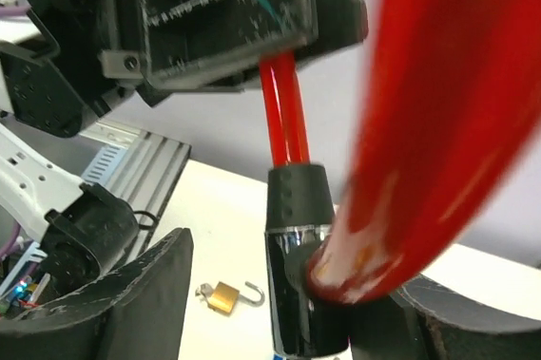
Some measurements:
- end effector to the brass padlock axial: 146 mm
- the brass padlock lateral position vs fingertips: Left by 59 mm
